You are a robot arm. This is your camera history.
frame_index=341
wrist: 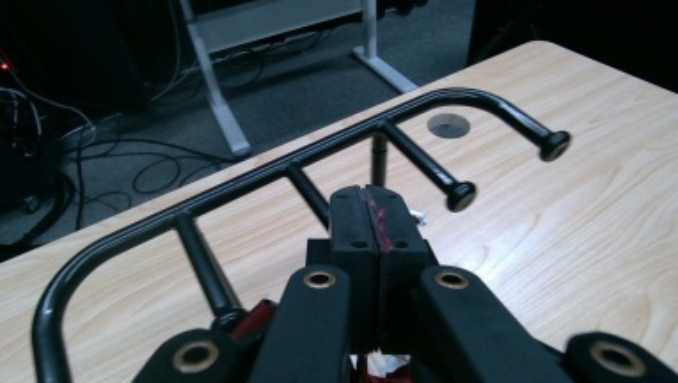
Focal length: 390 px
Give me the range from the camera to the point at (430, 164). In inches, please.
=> around 5.7 inches
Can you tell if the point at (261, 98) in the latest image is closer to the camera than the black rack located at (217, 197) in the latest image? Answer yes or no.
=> no
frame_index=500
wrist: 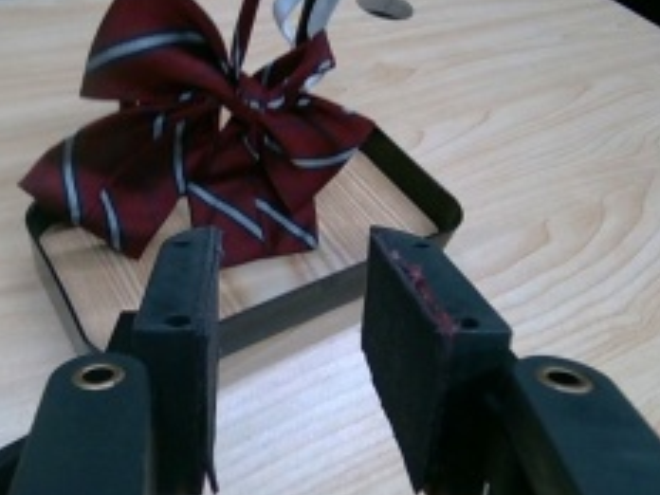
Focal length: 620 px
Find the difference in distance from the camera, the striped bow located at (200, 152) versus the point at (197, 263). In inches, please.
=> around 7.1 inches
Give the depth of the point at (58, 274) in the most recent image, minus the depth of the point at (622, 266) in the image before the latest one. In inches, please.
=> -3.1 inches
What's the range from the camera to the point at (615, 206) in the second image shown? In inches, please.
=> around 16.2 inches
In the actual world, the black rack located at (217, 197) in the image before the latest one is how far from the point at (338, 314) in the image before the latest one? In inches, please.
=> around 3.6 inches
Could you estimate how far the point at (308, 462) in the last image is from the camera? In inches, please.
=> around 9.7 inches
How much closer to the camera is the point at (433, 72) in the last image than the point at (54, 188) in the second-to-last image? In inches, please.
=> 34.7 inches
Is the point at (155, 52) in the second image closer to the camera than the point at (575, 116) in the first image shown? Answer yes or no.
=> yes
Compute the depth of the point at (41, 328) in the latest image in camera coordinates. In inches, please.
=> around 9.9 inches
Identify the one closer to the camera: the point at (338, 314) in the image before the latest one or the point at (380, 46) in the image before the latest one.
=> the point at (338, 314) in the image before the latest one
